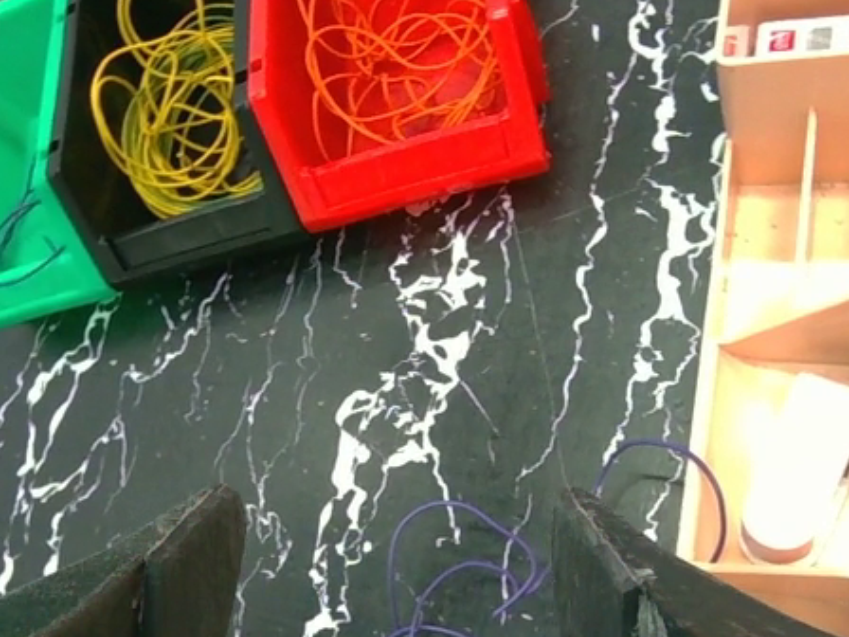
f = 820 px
Q: Left or right: which direction should I push the black plastic bin at (144, 247) to close its gap with the photo's centre line?
A: Right
Q: Relative to the black plastic bin at (144, 247), is steering to the left a move away from or toward it?
A: Toward
